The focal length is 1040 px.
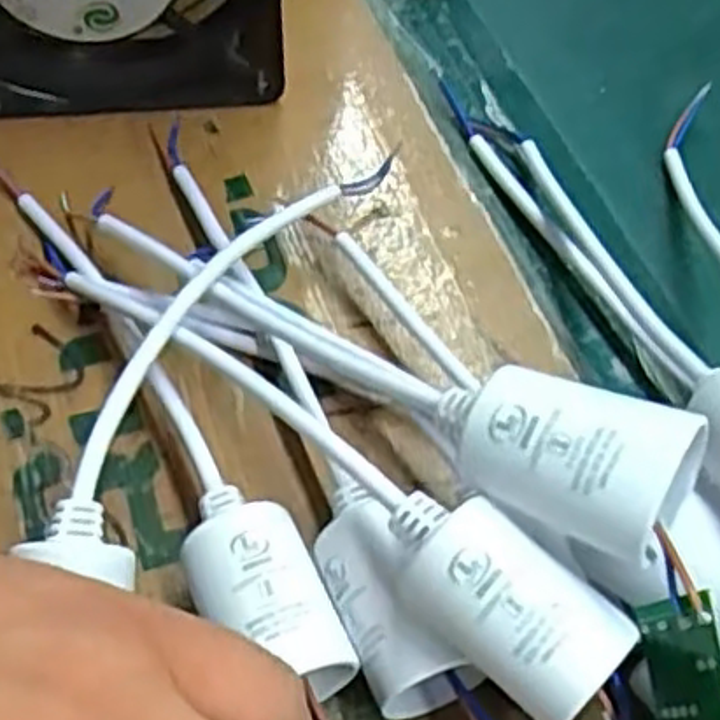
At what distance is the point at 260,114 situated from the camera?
35.7 cm

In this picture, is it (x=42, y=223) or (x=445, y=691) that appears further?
(x=42, y=223)

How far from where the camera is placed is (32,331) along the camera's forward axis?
0.30 meters

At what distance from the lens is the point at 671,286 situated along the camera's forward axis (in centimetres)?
32.2

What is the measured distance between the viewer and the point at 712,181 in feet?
1.14

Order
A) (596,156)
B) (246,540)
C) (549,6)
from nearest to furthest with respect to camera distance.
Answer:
(246,540) < (596,156) < (549,6)

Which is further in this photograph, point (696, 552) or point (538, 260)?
point (538, 260)

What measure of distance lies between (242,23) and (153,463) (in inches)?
6.31

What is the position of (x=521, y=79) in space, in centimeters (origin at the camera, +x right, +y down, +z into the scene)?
(5.8, -10.0, 37.3)

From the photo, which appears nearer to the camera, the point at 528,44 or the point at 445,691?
the point at 445,691

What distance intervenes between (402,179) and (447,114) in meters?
0.04

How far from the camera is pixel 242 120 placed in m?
0.36

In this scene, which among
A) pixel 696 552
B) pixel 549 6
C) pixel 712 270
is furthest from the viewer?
pixel 549 6

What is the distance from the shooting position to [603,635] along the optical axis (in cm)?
19.9

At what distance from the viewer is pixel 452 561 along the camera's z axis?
0.20m

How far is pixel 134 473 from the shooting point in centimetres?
27.4

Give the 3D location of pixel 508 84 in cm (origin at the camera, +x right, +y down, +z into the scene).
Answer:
(5.3, -9.8, 37.3)

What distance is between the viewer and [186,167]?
0.33 m

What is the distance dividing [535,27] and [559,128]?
5.6 cm

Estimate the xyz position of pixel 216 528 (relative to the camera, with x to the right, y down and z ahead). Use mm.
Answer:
(-33, 38, 236)

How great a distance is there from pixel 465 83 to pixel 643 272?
0.10 meters

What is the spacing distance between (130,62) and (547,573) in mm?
250

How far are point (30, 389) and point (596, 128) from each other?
21.0 centimetres
